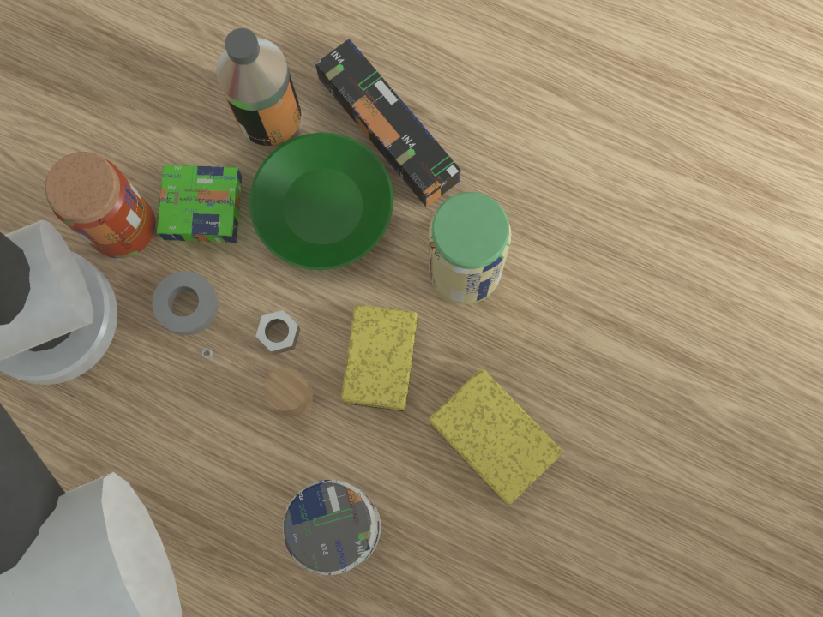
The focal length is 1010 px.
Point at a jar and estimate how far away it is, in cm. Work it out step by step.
Location: (99, 205)
Endpoints: (75, 230), (126, 179)
Apparent size = √((126 - 75)² + (230 - 179)²) = 72 px
Physical size ≈ 6.8 cm
Depth = focal length × physical size / apparent size = 1010 × 6.8 / 72 = 95.4 cm
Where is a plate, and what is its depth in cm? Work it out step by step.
Location: (321, 200)
Endpoints: (249, 200), (393, 200)
Apparent size = 393 - 249 = 144 px
Physical size ≈ 14.9 cm
Depth = focal length × physical size / apparent size = 1010 × 14.9 / 144 = 104.5 cm
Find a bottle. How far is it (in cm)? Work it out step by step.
Location: (259, 90)
Endpoints: (227, 102), (289, 73)
Apparent size = √((289 - 227)² + (102 - 73)²) = 68 px
Physical size ≈ 6.6 cm
Depth = focal length × physical size / apparent size = 1010 × 6.6 / 68 = 98.0 cm
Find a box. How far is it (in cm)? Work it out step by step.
Location: (387, 122)
Endpoints: (369, 137), (406, 106)
Apparent size = √((406 - 369)² + (137 - 106)²) = 48 px
Physical size ≈ 5.1 cm
Depth = focal length × physical size / apparent size = 1010 × 5.1 / 48 = 107.3 cm
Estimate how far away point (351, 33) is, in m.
1.110
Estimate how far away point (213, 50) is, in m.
1.109
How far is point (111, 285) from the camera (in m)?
1.054
